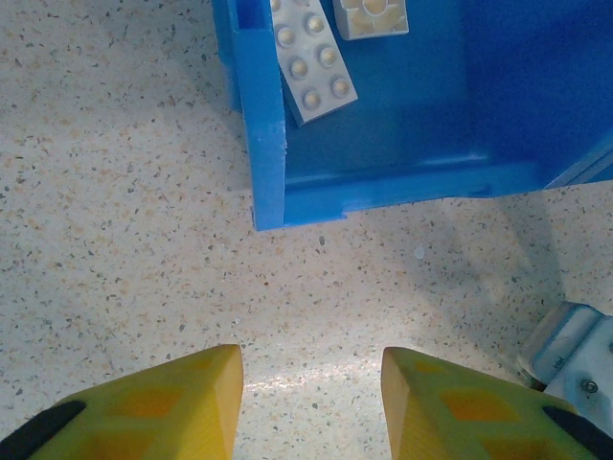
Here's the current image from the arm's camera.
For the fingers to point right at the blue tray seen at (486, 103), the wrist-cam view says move up.
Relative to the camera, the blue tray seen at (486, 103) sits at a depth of 20.8 cm.
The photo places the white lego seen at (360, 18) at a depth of 18.6 cm.
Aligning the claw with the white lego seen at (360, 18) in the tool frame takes 2.3 cm right and 8.3 cm up.
